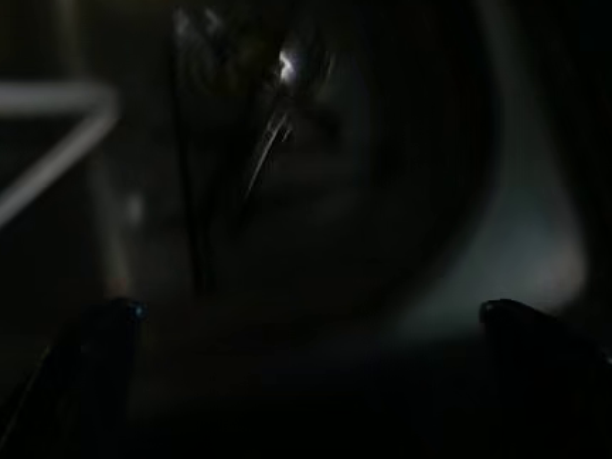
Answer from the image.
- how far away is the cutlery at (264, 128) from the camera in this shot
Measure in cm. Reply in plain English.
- Close to 46.8 cm.
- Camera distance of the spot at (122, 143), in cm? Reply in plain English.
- Its depth is about 50.9 cm.
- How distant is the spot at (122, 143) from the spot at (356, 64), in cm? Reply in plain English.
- ~21.8 cm
